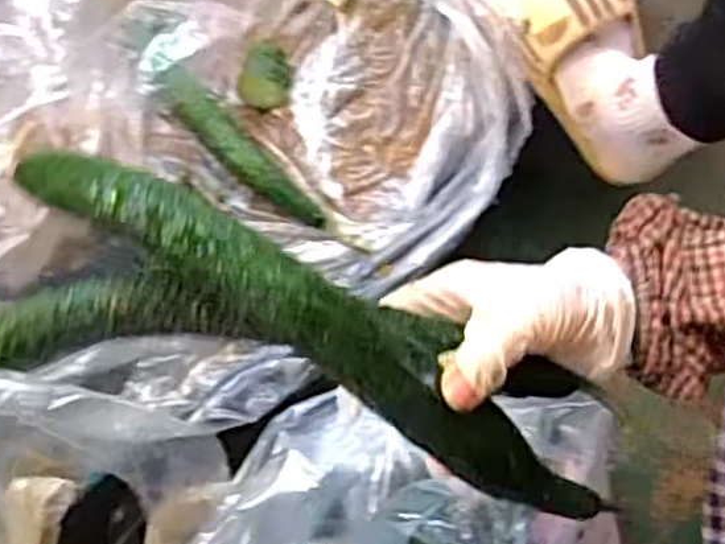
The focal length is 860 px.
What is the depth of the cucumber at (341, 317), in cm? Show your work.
Endpoints: (59, 149), (606, 510)
Real size ≈ 27.9 cm
Apparent size = √((606 − 59)² + (510 − 149)²) = 655 px
Depth = focal length × real size / apparent size = 860 × 27.9 / 655 = 36.6 cm
